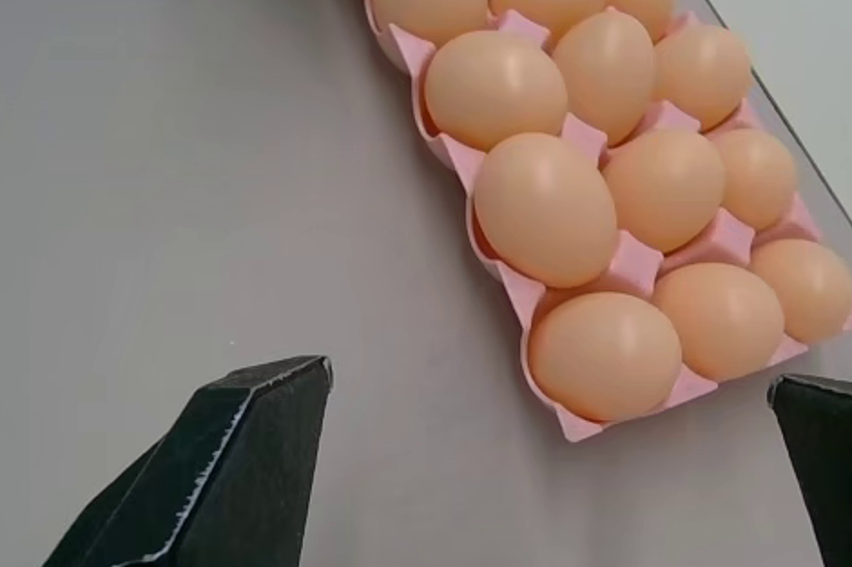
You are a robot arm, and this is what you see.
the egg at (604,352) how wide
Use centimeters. 4.4 cm.
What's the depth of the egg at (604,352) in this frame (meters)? 0.205 m.
